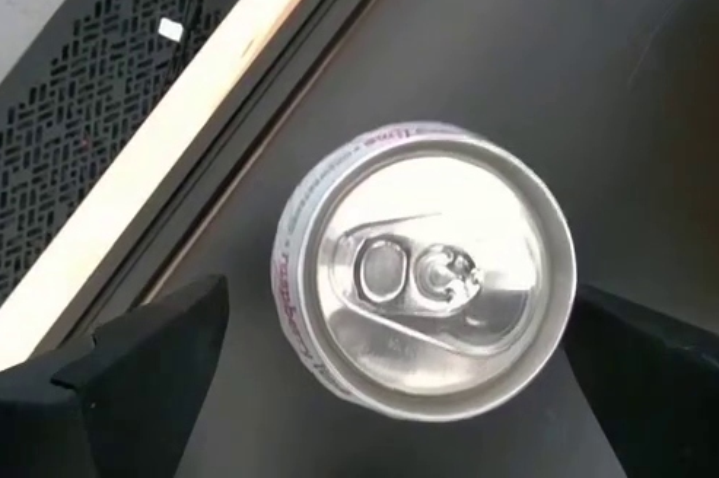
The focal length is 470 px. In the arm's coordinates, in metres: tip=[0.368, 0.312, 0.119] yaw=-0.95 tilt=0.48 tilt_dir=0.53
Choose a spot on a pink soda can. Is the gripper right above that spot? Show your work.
Pink soda can: at (423, 270)
Spot straight below the gripper: (395, 303)
Gap right in the image ≈ 0.005 m
Gap up in the image ≈ 0.007 m
Image right, in the arm's axes = (cos(yaw), sin(yaw)) = (cos(-0.95), sin(-0.95)) = (0.582, -0.813)
Image up, in the arm's axes = (-sin(yaw), cos(yaw)) = (0.813, 0.582)
Move = gap right × image right + gap up × image up = 0.005 × (0.582, -0.813) + 0.007 × (0.813, 0.582) = (0.009, 0.000) m
Goal = tip + move = (0.368, 0.312) + (0.009, 0.000) = (0.377, 0.312) m
Length of the move = √(0.009² + 0.000²) = 0.009 m
Lined up (within 0.02 m)? 0.009 < 0.02, so yes
